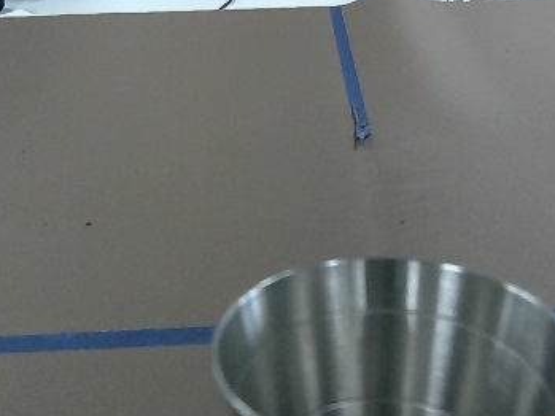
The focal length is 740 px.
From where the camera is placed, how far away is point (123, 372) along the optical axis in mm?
292

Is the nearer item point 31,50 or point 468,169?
point 468,169

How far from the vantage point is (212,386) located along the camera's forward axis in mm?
283

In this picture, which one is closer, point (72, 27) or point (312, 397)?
point (312, 397)

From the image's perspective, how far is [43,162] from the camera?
430 millimetres

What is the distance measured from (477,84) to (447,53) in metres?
0.056

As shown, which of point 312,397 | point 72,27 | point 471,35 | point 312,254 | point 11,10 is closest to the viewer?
point 312,397

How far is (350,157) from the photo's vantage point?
0.418m

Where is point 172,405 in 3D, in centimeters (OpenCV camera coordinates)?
(-3.8, 7.2, 27.7)

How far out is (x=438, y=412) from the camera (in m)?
0.257

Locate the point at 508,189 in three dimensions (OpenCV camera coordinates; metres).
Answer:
(0.121, -0.009, 0.382)

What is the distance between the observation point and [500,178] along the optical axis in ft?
1.283

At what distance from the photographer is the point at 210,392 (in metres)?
0.281

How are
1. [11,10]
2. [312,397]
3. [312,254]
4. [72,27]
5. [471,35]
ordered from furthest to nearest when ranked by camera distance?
1. [11,10]
2. [72,27]
3. [471,35]
4. [312,254]
5. [312,397]

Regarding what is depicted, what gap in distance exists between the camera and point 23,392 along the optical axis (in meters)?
0.286

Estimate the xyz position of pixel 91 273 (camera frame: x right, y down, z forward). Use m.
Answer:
(-0.084, 0.030, 0.343)

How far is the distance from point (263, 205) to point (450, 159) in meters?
0.112

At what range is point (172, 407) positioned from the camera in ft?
0.907

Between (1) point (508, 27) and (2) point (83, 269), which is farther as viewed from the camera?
(1) point (508, 27)

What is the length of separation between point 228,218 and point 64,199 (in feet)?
0.297

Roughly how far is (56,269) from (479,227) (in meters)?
0.200

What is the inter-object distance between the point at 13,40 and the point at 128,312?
0.358 m

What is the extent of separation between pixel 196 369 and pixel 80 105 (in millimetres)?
258
